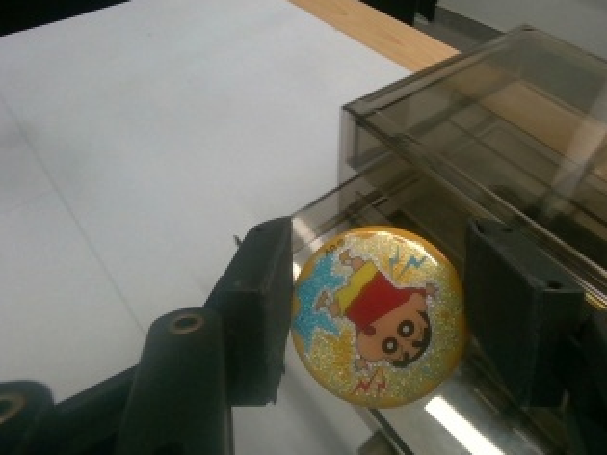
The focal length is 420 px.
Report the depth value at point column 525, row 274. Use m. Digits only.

0.07

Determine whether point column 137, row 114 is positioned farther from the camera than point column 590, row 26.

No

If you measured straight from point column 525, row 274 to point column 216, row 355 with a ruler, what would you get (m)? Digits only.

0.05

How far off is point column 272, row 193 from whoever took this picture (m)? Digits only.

0.29

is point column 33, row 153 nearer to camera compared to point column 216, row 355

No

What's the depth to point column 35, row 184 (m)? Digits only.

0.31

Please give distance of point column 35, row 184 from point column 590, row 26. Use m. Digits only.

1.70

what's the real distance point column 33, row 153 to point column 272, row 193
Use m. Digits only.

0.18

